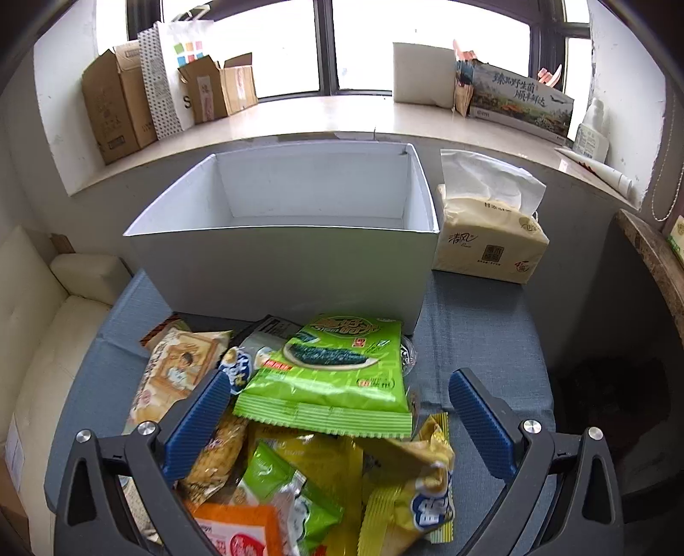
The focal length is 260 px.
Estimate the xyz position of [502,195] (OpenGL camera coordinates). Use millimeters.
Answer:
(190, 115, -242)

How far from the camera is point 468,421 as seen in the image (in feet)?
0.282

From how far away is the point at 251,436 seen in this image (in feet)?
0.521

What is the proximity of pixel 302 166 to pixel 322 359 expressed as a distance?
0.288 metres

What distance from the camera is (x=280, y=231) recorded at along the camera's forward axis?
0.174 meters

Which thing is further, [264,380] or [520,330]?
[520,330]

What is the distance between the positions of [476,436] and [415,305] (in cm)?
14.4

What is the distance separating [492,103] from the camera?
0.415 meters

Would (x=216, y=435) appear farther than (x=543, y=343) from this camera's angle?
No

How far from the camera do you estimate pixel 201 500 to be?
118mm

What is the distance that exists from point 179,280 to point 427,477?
265 mm

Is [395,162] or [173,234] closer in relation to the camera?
[173,234]

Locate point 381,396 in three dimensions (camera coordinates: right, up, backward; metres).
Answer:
(0.020, -0.044, -0.108)

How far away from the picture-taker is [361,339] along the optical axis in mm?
174

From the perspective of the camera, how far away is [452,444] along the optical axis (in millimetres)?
176

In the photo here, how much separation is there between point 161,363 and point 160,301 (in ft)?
0.580

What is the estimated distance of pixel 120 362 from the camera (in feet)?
0.777

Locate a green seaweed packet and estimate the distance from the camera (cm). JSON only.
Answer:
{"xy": [338, 372], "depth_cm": 12.8}
